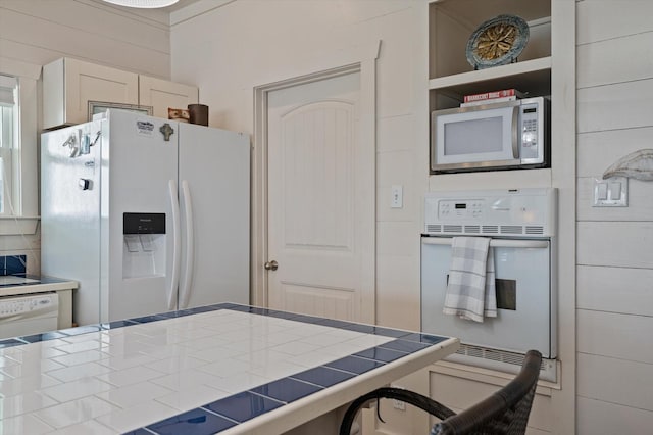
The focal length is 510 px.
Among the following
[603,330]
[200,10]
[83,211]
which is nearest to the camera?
[603,330]

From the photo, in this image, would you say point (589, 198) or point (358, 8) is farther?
point (358, 8)

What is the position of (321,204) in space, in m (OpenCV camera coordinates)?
(-0.03, -0.08, 3.01)

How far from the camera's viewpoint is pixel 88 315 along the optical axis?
2670 millimetres

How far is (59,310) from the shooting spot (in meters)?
2.67

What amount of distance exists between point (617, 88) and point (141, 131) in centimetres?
223

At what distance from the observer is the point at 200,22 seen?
3.64m

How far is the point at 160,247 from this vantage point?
112 inches

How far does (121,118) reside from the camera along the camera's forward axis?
2617 mm

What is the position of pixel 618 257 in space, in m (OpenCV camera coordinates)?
(1.12, 0.15, 1.96)

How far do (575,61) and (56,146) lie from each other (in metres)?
2.72

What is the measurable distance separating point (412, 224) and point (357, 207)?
1.22ft

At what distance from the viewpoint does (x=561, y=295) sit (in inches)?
81.6

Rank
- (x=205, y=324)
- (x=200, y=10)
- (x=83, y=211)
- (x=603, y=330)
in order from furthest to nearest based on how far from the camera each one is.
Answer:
(x=200, y=10)
(x=83, y=211)
(x=603, y=330)
(x=205, y=324)

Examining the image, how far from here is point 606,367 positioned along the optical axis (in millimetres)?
1980

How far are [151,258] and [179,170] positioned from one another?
519 millimetres

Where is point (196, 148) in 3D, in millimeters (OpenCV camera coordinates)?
(-762, -403, 2994)

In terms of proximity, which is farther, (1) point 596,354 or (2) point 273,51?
(2) point 273,51

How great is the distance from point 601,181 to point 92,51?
10.3 ft

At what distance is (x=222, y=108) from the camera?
3473 mm

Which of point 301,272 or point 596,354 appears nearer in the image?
point 596,354

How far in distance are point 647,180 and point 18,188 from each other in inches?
128

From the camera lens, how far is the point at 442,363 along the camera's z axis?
94.8 inches
